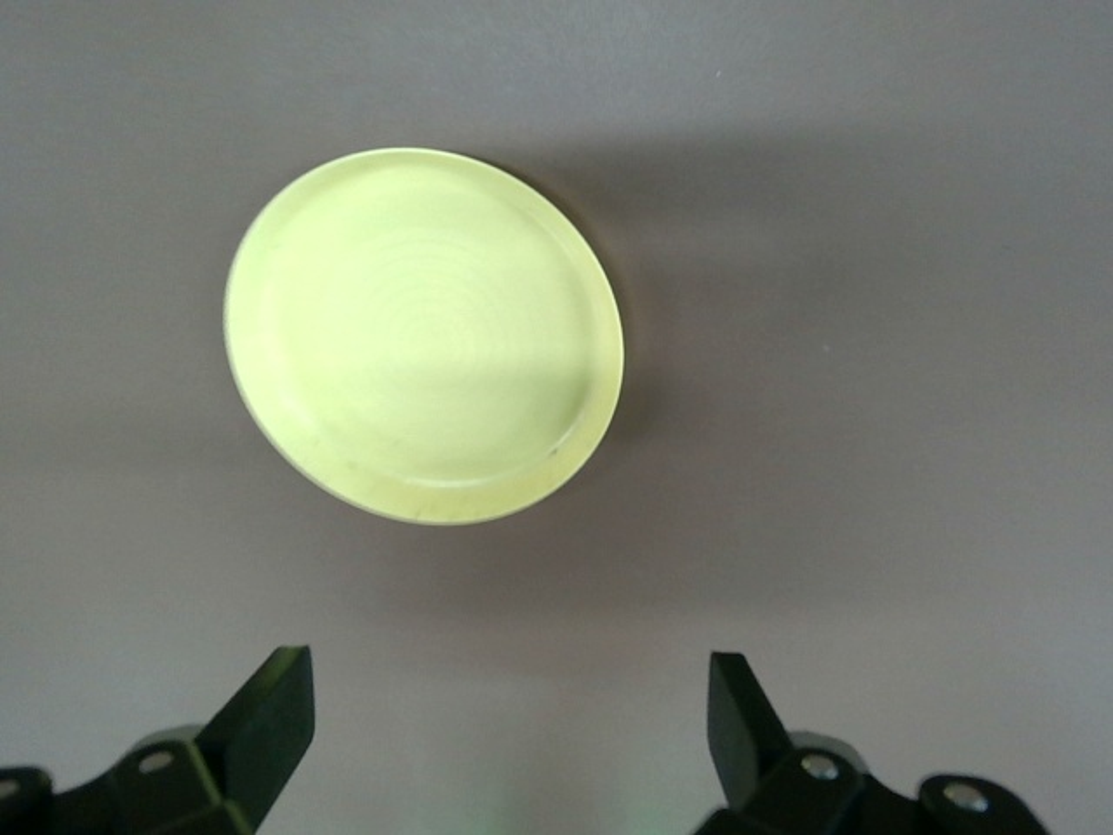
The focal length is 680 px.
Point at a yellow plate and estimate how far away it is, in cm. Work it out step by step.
Pixel: (423, 331)
Edges: (226, 336), (619, 336)
Size in the image = 619 - 226 = 393 px
Real size ≈ 18.6 cm
Distance = focal length * real size / size in the image = 680 * 18.6 / 393 = 32.2 cm
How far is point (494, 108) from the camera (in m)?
0.281
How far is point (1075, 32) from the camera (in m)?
0.258
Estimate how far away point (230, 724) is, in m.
0.116
